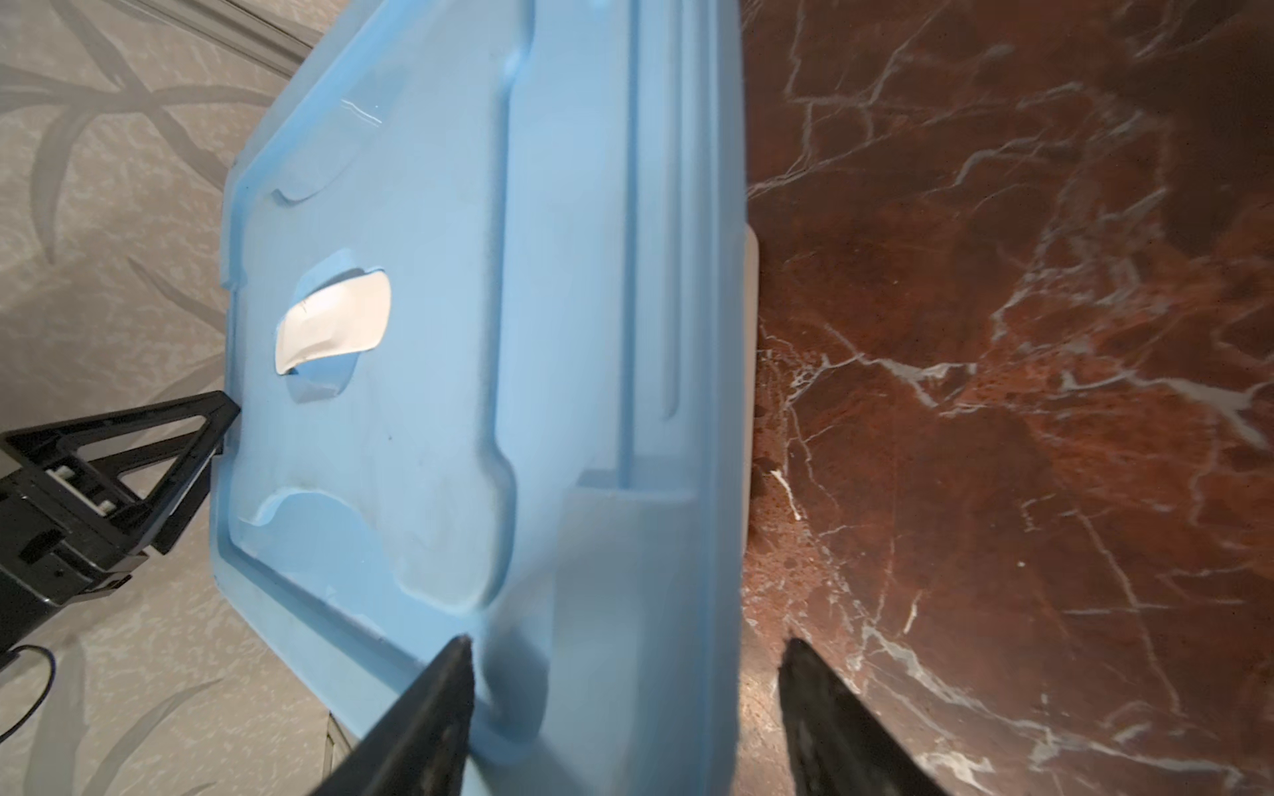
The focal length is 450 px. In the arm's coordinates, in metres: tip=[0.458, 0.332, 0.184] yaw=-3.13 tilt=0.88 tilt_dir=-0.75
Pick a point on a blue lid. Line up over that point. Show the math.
Blue lid: pixel (480, 476)
Going straight down, the gripper lands at: (615, 657)
Offset right in the picture ~ -0.034 m
Offset up in the picture ~ 0.034 m
Picture right, in the arm's axes = (cos(yaw), sin(yaw)) = (cos(-3.13), sin(-3.13)) = (-1.000, -0.012)
Picture up, in the arm's axes = (-sin(yaw), cos(yaw)) = (0.012, -1.000)
Move = offset right * picture right + offset up * picture up = -0.034 * (-1.000, -0.012) + 0.034 * (0.012, -1.000) = (0.034, -0.034) m
Target = tip + move = (0.458, 0.332) + (0.034, -0.034) = (0.492, 0.298) m
Distance to move = sqrt(0.034**2 + (-0.034)**2) = 0.048 m
Already lined up (within 0.02 m)? 0.048 >= 0.02, so no
